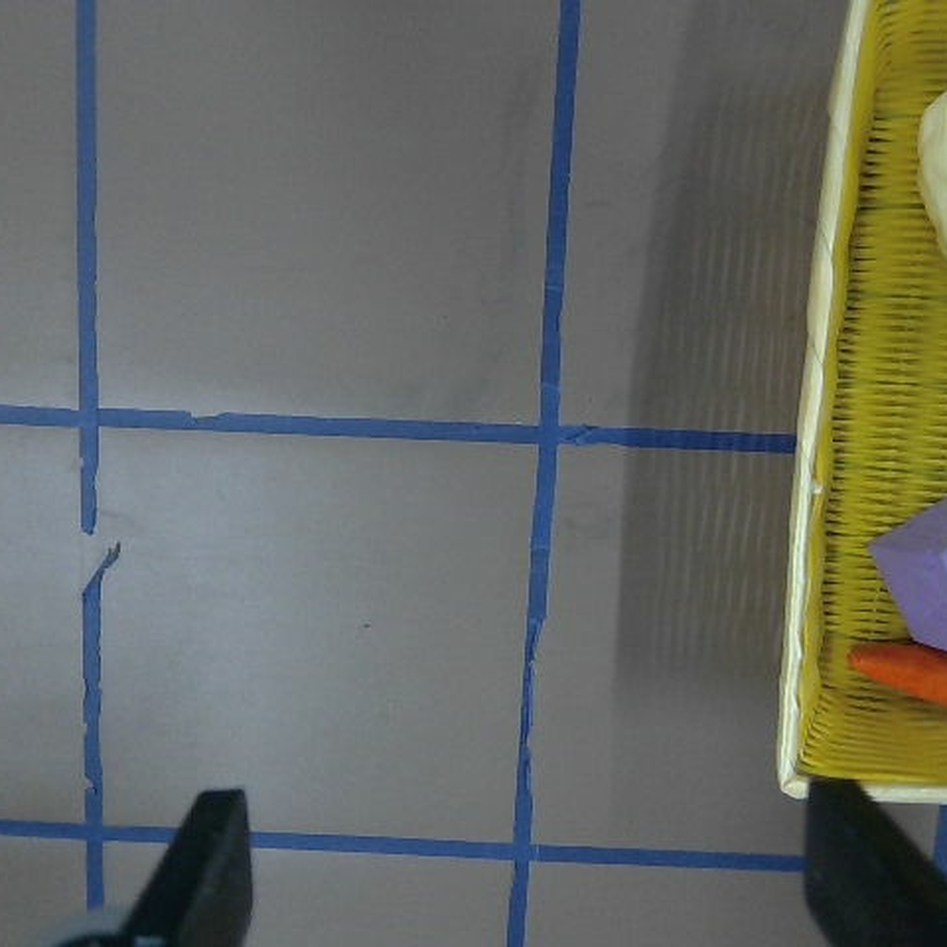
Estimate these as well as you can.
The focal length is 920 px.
<question>side-to-side offset of the basket at (944,375) from fingertips
(Unit: cm) Return JSON. Positive means left.</question>
<answer>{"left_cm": -23.6}</answer>
<question>To get the basket at (944,375) straight ahead of the gripper, up or down in its camera view? Return JSON.</question>
<answer>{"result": "up"}</answer>
<question>Robot self-check: advance 73 centimetres in gripper direction; still short of the basket at (944,375)? Return JSON.</question>
<answer>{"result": false}</answer>
